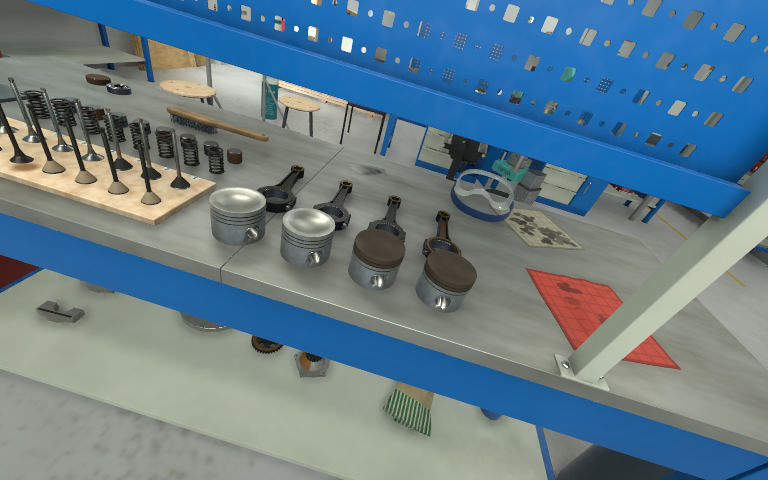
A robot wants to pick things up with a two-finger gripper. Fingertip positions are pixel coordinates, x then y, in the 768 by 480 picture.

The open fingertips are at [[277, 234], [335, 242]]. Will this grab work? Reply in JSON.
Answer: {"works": true}

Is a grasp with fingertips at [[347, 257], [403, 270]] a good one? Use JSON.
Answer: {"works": true}

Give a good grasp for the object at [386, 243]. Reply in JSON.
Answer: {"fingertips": [[348, 251], [402, 268]]}

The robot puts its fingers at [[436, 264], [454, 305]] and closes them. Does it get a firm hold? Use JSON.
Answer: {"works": false, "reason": "blocked"}

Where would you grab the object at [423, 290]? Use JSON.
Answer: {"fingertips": [[418, 269], [470, 295]]}

